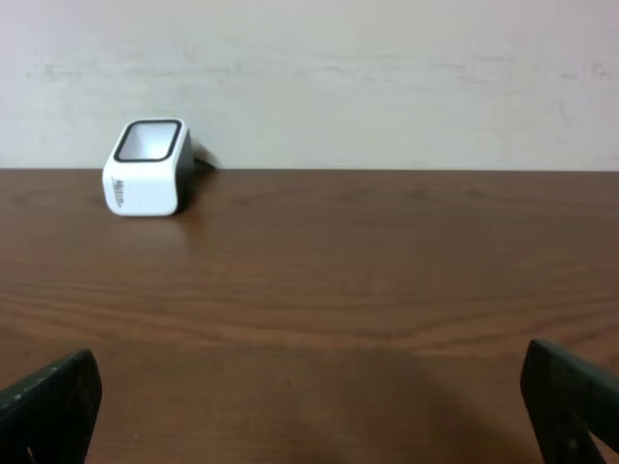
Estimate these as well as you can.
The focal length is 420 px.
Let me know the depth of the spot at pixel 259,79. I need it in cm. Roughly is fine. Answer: Around 55 cm
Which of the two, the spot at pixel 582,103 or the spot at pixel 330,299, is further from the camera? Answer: The spot at pixel 582,103
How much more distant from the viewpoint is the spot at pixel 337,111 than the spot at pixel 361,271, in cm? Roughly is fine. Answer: Around 16 cm
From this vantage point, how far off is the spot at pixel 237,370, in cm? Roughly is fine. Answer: Around 30 cm
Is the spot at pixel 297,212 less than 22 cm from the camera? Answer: No
